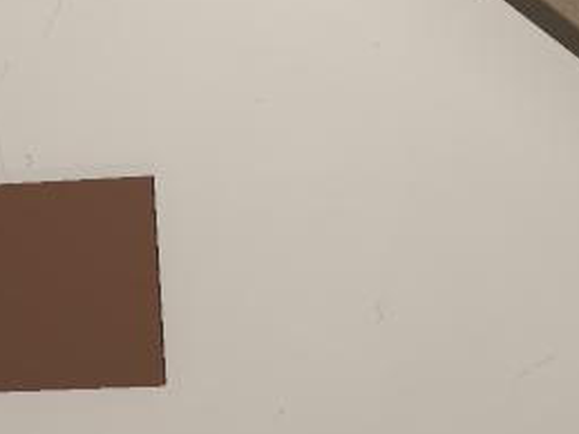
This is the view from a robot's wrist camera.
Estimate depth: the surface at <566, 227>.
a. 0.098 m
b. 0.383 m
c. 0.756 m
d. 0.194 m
b
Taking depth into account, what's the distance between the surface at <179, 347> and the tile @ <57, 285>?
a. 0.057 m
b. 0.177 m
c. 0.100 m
a
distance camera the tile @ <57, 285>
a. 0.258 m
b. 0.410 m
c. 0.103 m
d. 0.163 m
b
